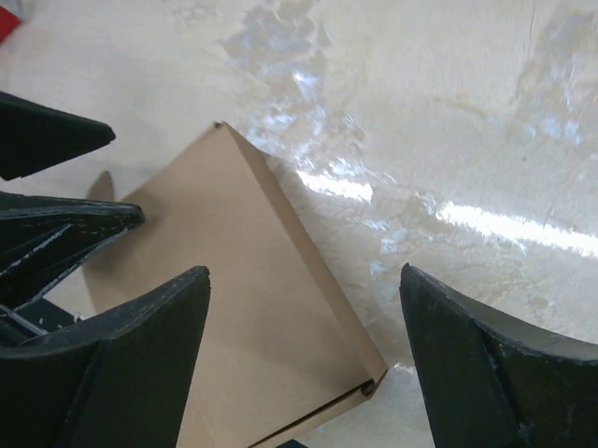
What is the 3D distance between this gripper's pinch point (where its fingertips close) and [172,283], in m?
0.052

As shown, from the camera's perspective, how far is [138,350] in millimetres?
88

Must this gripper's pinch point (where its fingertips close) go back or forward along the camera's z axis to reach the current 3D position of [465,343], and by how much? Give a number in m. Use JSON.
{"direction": "back", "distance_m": 0.061}

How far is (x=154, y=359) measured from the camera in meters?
0.096

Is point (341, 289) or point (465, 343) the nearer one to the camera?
point (465, 343)

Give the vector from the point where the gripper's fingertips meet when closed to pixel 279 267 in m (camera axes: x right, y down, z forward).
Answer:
(-0.013, 0.003, 0.050)

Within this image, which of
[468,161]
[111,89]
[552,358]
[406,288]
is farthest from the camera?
[111,89]

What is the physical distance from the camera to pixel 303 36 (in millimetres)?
277

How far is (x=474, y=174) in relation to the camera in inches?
8.48

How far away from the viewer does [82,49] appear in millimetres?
387

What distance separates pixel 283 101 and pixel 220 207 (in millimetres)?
107

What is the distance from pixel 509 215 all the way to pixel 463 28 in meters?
0.122

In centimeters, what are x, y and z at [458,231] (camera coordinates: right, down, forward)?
(8.9, 0.1, 21.5)

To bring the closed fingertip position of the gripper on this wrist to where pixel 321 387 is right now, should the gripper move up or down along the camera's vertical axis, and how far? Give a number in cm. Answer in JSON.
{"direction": "down", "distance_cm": 6.0}

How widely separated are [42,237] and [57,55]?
33.4cm

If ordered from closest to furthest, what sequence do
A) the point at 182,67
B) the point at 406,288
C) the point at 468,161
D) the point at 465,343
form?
the point at 465,343
the point at 406,288
the point at 468,161
the point at 182,67

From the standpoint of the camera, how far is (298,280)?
0.195 metres

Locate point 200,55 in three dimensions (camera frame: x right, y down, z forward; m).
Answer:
(-0.092, -0.151, 0.317)

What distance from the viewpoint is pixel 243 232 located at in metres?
0.210

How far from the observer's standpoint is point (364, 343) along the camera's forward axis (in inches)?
7.93

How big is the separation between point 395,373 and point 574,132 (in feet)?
0.553

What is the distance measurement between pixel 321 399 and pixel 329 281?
0.218 feet

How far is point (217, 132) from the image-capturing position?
23.1cm

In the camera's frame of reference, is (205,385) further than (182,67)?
No

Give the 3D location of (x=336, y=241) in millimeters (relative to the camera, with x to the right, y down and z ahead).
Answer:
(20, 8, 244)

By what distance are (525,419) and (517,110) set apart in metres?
0.197

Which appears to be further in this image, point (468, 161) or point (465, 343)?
point (468, 161)
